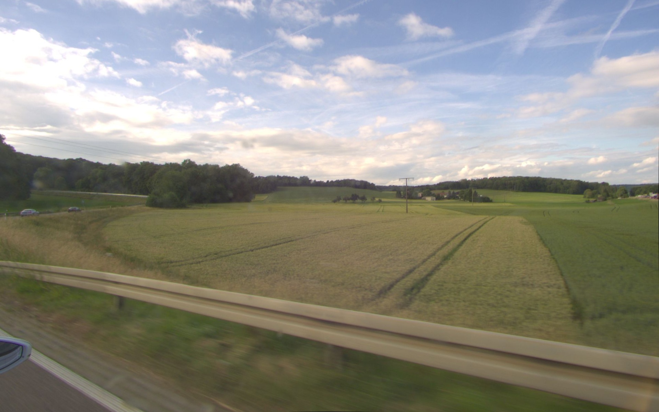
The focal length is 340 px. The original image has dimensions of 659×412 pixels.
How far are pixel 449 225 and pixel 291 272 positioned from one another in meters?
52.2

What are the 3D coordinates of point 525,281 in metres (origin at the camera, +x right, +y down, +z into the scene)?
(14.84, 5.04, 25.60)

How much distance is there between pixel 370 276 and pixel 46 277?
22130 millimetres

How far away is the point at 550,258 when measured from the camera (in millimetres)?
34300

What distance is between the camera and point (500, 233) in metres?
52.8

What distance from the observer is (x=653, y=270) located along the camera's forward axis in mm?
26504

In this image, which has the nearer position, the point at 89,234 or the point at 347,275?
the point at 347,275

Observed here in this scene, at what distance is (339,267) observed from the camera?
3041 cm

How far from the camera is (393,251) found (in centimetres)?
3865

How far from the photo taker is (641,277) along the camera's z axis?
2441 centimetres

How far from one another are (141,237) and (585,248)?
58140 millimetres

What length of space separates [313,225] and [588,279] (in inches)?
1884

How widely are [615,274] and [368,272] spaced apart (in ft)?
61.9

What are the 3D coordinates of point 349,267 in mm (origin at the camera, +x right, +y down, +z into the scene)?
(1786, 4814, 30400)

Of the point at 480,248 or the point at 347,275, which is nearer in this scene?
the point at 347,275

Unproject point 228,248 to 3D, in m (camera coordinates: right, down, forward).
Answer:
(-11.95, 4.07, 39.58)

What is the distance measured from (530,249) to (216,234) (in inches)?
1691

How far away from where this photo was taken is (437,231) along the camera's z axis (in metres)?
57.9

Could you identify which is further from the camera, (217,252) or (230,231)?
(230,231)

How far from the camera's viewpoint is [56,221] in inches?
2300

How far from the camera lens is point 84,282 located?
5663 millimetres

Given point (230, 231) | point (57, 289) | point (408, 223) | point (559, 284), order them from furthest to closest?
point (408, 223) > point (230, 231) > point (559, 284) > point (57, 289)

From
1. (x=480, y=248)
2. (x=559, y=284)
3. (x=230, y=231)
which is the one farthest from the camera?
(x=230, y=231)
